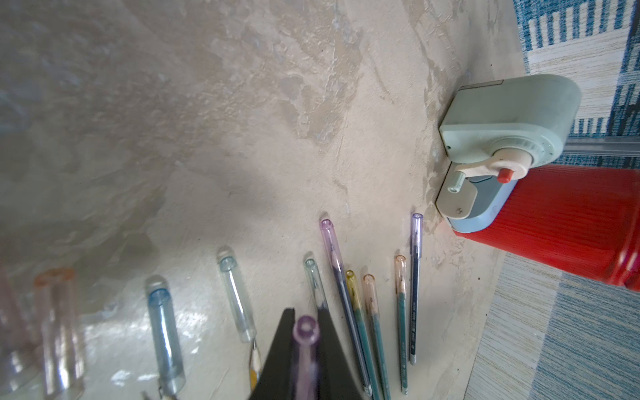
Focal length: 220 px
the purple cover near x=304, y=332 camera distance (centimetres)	7.9
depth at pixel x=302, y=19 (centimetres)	12.0
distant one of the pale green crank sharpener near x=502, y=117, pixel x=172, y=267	pale green crank sharpener near x=502, y=117
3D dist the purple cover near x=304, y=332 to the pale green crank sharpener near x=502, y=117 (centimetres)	22.1
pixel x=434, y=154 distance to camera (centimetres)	23.5
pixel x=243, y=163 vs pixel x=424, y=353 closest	pixel x=243, y=163
